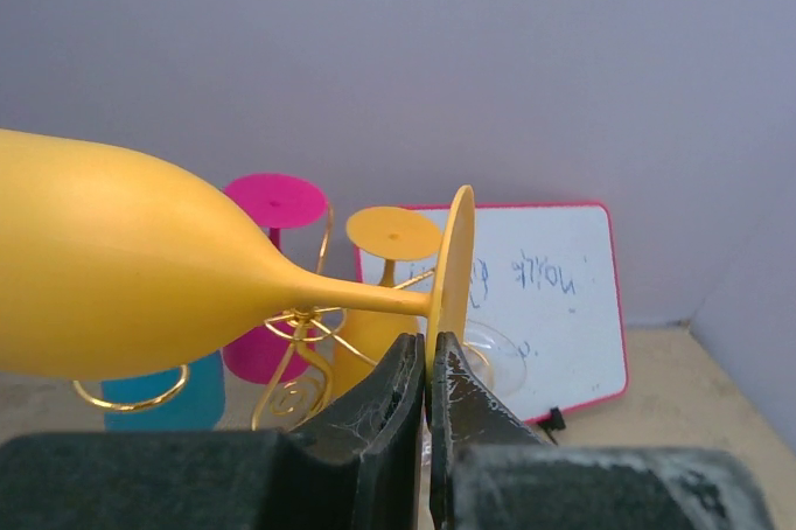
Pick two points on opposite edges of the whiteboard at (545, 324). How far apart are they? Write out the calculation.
Physical size ≈ 28.4 cm
Opposite edges: (532, 205), (555, 406)
Size in pixels = sqrt((555 - 532)^2 + (406 - 205)^2) = 202 px
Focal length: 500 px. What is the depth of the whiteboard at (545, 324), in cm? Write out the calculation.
Depth = focal length * physical size / size in pixels = 500 * 28.4 / 202 = 70.3 cm
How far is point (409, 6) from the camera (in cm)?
54.5
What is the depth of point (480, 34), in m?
0.583
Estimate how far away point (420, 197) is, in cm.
69.9
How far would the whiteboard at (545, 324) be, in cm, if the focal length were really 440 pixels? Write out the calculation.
Depth = focal length * physical size / size in pixels = 440 * 28.4 / 202 = 61.9 cm
